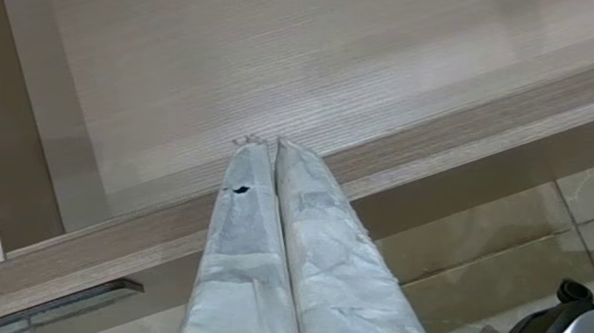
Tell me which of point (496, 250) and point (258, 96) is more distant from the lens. Point (496, 250).
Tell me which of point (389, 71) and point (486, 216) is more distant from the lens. Point (486, 216).
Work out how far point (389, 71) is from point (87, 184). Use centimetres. 21.9cm.
